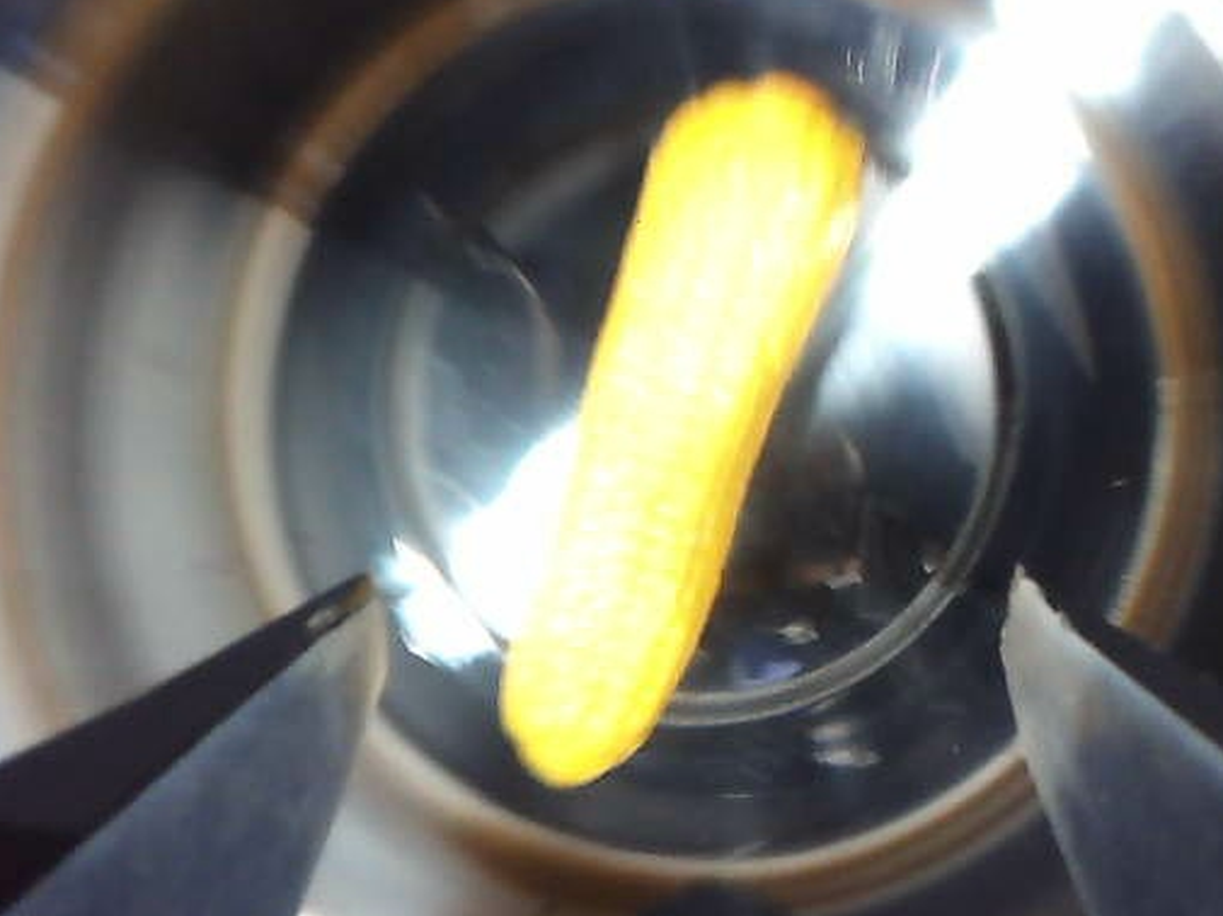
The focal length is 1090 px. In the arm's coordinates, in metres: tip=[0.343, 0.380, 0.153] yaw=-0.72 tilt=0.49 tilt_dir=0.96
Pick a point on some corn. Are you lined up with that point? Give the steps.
Corn: pixel (681, 422)
Where the gripper would land: (709, 581)
Error right in the image ~ -0.005 m
Error up in the image ~ 0.027 m
Image right, in the arm's axes = (cos(yaw), sin(yaw)) = (cos(-0.72), sin(-0.72)) = (0.752, -0.659)
Image up, in the arm's axes = (-sin(yaw), cos(yaw)) = (0.659, 0.752)
Move = error right * image right + error up * image up = -0.005 * (0.752, -0.659) + 0.027 * (0.659, 0.752) = (0.014, 0.024) m
New position = tip + move = (0.343, 0.380) + (0.014, 0.024) = (0.357, 0.404) m
Length of the move = sqrt(0.014**2 + 0.024**2) = 0.028 m
Lined up (within 0.02 m)? 0.028 >= 0.02, so no
